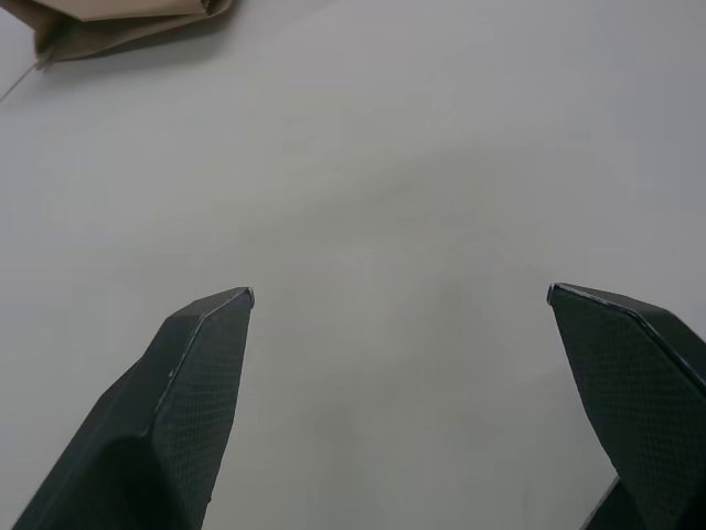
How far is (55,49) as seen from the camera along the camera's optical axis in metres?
0.242

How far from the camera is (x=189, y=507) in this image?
0.061 m

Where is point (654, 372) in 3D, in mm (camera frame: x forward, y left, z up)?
(66, -46, -16)

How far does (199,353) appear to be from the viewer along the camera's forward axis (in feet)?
0.222

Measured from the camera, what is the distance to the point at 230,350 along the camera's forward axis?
83 mm

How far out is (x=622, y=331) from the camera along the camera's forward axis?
2.88 inches

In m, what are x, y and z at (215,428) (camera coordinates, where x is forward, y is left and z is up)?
(0.072, 0.023, -0.027)

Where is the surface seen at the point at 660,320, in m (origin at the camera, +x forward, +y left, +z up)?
(0.069, -0.050, -0.009)

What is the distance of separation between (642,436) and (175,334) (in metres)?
0.075

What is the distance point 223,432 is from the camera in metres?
0.076

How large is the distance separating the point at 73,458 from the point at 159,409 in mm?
12

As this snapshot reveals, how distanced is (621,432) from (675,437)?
0.039ft

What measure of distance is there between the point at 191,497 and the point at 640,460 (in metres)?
0.069

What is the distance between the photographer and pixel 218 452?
0.239 ft

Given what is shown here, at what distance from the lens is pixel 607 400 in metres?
0.077

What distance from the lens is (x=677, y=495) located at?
0.061 m
